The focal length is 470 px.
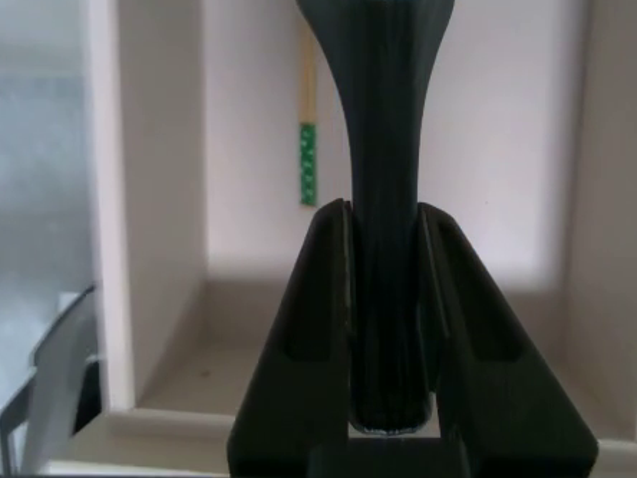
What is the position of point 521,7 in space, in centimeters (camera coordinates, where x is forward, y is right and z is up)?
(38.8, 17.4, 19.9)

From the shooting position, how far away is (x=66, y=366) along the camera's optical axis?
2.094 feet

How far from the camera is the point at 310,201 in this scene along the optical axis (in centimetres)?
41.6

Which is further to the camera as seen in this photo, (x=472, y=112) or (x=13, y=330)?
(x=13, y=330)

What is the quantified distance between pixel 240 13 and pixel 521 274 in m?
0.332

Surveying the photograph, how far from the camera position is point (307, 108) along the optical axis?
40.1cm

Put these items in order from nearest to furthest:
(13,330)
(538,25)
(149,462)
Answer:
(149,462) < (538,25) < (13,330)

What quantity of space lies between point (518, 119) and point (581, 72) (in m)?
0.065

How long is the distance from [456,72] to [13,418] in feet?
2.470

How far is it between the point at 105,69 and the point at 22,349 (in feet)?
2.971

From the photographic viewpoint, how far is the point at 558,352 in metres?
0.399

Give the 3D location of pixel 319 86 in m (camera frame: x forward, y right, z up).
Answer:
(0.396, 0.001, 0.129)

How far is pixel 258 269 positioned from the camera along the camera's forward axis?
438mm

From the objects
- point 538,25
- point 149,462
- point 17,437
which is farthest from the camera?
point 17,437

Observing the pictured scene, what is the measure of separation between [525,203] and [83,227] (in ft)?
2.797

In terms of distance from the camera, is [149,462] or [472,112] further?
[472,112]

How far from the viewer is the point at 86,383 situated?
2.089 feet

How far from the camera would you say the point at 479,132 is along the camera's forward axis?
0.408m

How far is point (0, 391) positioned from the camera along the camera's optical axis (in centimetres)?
99.8

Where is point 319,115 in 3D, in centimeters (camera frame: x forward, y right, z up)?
(40.1, 0.1, 10.6)

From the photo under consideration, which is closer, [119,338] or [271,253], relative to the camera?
[119,338]

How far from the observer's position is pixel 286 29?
0.399 m

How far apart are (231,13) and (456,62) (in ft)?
0.646
